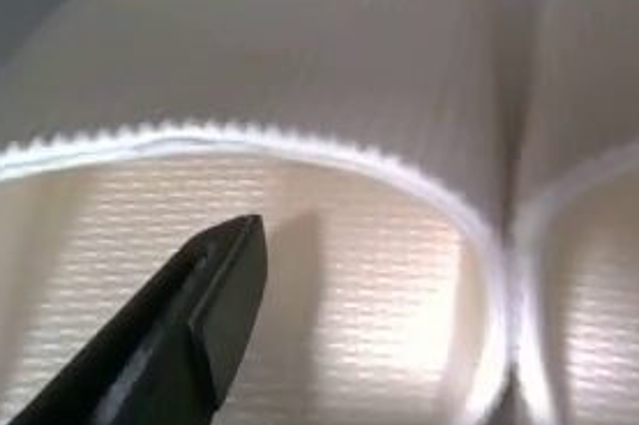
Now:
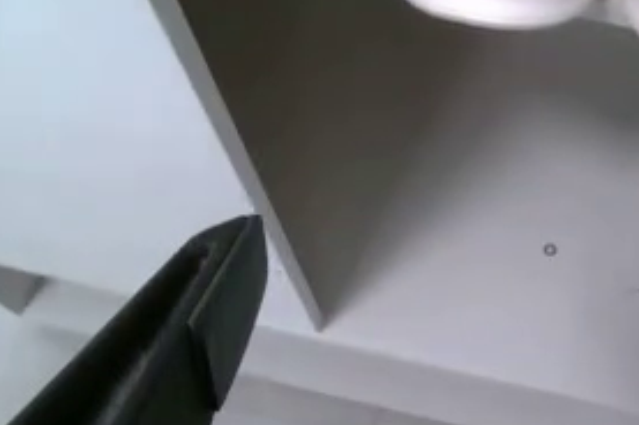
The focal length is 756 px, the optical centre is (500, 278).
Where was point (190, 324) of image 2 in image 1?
on the gripper
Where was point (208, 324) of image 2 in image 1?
on the gripper
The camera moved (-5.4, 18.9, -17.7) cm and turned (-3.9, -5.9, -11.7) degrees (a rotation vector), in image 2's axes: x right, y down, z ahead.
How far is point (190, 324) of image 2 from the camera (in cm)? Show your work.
Match in image 1: it moves with the camera, so can't triangulate
Estimated depth: about 9.6 cm
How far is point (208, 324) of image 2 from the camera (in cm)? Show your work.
Match in image 1: it moves with the camera, so can't triangulate
Estimated depth: about 10.0 cm
